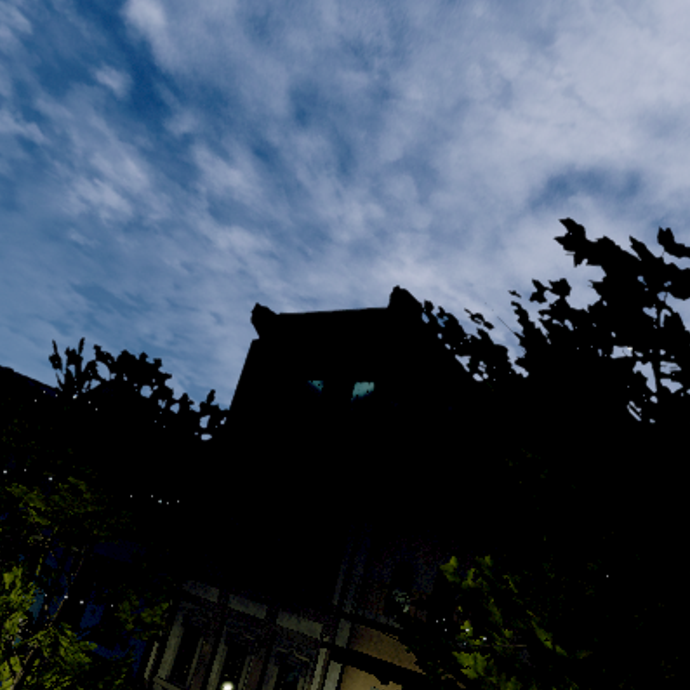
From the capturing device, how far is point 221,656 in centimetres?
1262

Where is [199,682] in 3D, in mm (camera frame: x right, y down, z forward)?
(-3432, 7961, 12435)

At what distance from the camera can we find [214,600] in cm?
1336

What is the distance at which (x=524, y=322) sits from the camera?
22.7 feet

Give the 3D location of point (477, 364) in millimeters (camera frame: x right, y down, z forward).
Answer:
(1152, 188, 4803)

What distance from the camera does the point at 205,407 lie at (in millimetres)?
15213

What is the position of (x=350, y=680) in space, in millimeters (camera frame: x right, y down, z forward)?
(108, 6931, 10790)

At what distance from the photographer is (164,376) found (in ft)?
39.6

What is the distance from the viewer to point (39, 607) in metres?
16.4

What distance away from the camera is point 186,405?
1499cm

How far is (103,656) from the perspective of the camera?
1444cm

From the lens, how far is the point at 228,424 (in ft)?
52.1
